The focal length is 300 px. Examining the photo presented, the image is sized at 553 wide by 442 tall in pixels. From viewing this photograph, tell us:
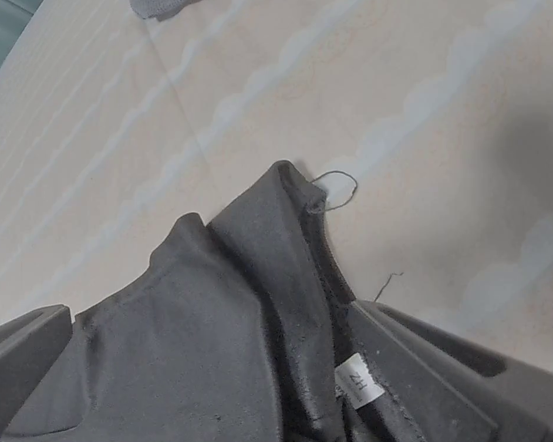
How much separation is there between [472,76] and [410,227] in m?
0.07

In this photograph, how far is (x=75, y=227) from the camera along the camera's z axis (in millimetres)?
244

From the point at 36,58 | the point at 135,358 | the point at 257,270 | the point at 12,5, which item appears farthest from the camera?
the point at 12,5

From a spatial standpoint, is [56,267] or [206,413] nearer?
[206,413]

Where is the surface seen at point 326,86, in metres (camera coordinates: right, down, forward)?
(0.028, -0.068, 0.150)

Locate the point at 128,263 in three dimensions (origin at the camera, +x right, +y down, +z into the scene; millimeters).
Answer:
(-102, 33, 200)

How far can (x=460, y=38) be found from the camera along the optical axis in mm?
120

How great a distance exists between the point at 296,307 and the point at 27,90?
68.1cm

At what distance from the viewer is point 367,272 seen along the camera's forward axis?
0.435 ft

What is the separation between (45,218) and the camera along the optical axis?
281mm

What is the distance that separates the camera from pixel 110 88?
0.26 meters

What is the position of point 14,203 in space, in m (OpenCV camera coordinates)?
(-0.387, -0.009, 0.351)

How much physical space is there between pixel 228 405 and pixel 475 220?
0.12 meters

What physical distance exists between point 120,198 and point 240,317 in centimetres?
14.7

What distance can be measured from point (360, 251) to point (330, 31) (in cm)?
11.8

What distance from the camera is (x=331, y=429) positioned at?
11.0cm

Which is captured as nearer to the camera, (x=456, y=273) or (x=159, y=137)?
(x=456, y=273)

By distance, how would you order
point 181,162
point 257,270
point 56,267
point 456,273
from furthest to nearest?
point 56,267, point 181,162, point 257,270, point 456,273

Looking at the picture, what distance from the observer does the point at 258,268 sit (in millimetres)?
138

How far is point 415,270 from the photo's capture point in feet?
0.41

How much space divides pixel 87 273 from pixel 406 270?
0.755 ft

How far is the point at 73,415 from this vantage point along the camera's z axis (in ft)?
0.61

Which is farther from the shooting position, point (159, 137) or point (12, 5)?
point (12, 5)
